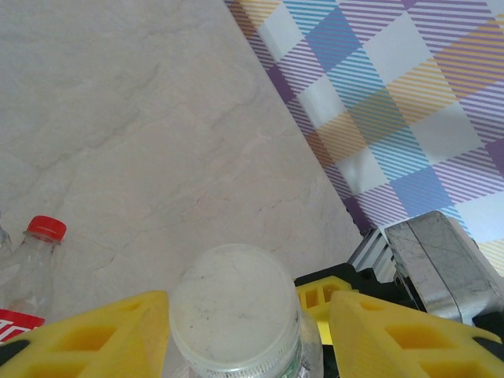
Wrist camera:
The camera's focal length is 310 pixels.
Operator: distance from fingertips to the red-labelled bottle @ [27, 290] in metres? Roughly is fine. Format: JSON
Robot: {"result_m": 0.24}
Operator: Aligning with the red label @ [14, 323]. Lateral correction? Vertical correction in metres? Roughly is fine. Format: JSON Positive means left and down.
Robot: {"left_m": 0.18, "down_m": 0.12}
Operator: Distance from the jaw tips to the red label @ [14, 323] along the approach axis in metres? Roughly is fine. Format: JSON
Robot: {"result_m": 0.10}
